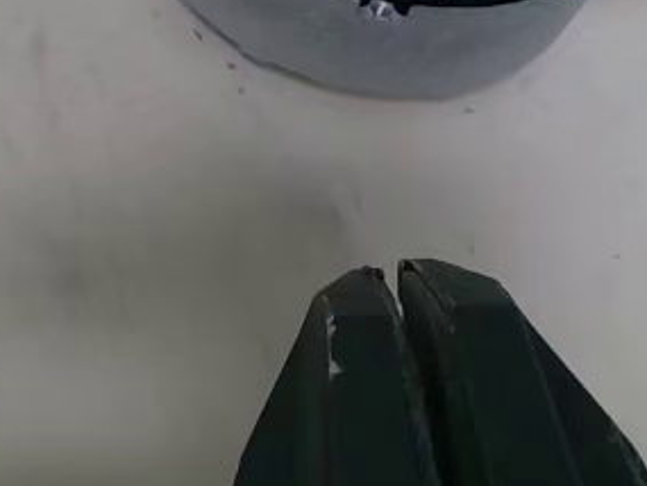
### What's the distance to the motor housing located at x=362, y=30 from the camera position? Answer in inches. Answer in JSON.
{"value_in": 5.3}

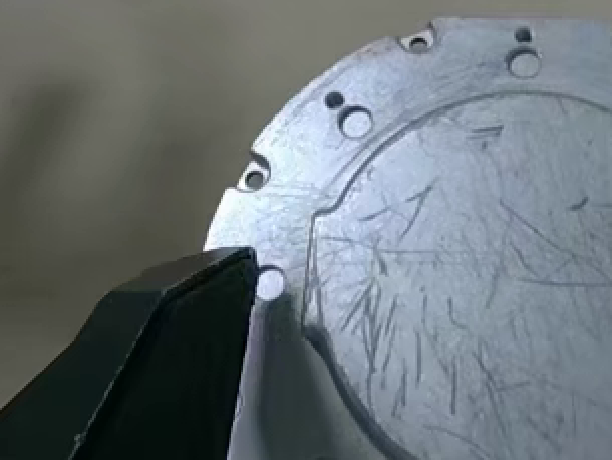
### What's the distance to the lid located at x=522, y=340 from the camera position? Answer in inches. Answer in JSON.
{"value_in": 3.6}

